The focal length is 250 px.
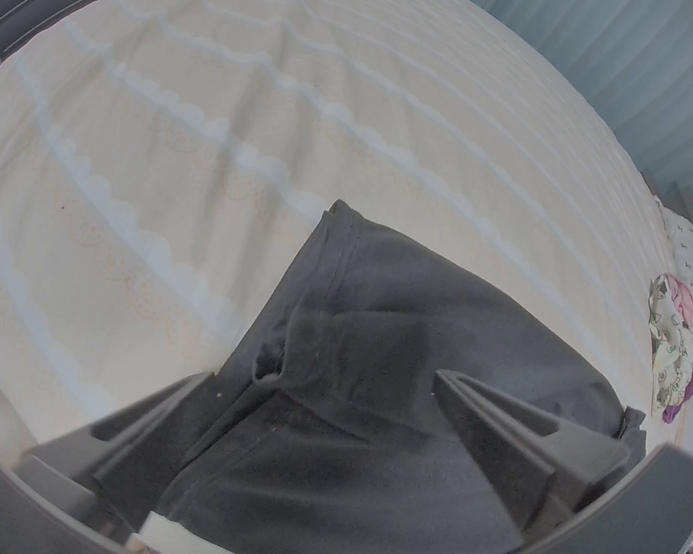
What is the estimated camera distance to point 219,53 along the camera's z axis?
146 mm

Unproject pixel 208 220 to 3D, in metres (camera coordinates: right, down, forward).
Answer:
(-0.072, -0.029, 0.115)

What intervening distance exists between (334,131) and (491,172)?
148mm

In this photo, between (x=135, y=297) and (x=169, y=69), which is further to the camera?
(x=169, y=69)

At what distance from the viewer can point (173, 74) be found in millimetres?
128

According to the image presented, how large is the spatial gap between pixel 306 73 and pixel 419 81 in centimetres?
12.3

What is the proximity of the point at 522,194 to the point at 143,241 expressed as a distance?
0.994 ft

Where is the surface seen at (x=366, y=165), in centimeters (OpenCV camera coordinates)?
(1.4, -7.4, 15.5)

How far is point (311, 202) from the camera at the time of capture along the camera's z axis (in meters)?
0.137

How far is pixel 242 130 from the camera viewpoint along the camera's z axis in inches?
5.21

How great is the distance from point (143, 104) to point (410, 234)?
209 millimetres

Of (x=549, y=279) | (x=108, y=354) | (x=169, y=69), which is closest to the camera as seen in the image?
(x=108, y=354)

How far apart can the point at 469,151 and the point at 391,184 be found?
0.102 metres

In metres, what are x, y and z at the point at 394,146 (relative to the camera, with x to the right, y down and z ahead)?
(0.037, -0.095, 0.167)

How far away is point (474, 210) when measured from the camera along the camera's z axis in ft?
0.578

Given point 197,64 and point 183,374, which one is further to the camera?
point 197,64

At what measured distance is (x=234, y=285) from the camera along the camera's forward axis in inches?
4.46

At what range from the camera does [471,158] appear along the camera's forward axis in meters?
0.193

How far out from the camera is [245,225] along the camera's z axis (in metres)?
0.121

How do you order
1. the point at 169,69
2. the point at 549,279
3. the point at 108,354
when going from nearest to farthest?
the point at 108,354, the point at 169,69, the point at 549,279

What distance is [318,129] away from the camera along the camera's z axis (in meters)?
0.151

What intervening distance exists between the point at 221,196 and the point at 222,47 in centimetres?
17.1
